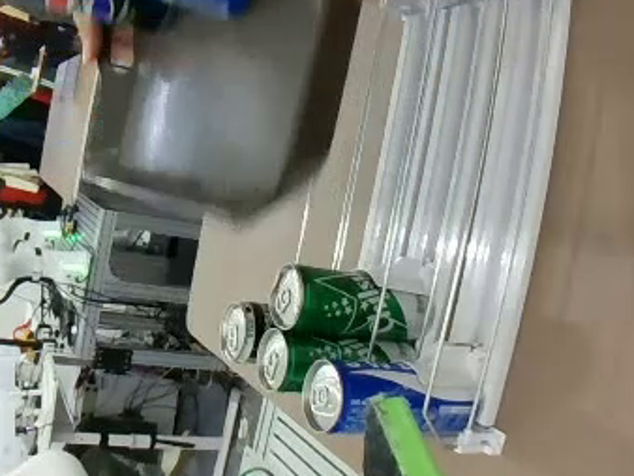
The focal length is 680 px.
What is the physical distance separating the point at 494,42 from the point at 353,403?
32.1 centimetres

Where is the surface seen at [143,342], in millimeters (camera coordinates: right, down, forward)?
(-749, 455, 2885)

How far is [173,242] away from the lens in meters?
3.00

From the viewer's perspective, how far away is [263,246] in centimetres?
89.8

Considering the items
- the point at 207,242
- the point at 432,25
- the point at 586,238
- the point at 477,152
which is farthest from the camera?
the point at 207,242

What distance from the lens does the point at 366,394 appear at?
0.45m

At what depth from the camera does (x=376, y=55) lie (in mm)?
722

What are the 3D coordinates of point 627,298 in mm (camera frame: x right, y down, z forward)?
(208, 39, 424)

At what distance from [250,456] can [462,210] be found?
72.0 centimetres

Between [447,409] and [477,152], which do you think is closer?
[447,409]

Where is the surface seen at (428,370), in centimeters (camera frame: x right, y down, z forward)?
(8.6, 9.9, 50.8)

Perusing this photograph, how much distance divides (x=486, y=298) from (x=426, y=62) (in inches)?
9.41

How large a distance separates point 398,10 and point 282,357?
372 mm

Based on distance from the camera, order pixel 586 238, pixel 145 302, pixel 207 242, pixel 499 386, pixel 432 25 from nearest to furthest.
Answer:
1. pixel 586 238
2. pixel 499 386
3. pixel 432 25
4. pixel 207 242
5. pixel 145 302

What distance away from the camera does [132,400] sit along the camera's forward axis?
3.03 metres

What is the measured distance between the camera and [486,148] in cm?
55.2

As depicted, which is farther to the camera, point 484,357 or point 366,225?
point 366,225

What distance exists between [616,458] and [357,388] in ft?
0.60

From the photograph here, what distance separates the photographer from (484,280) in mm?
533

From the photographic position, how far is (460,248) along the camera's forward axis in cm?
56.4

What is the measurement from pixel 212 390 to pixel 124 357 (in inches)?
17.69

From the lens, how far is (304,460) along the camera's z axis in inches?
39.22

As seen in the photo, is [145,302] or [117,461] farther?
[145,302]
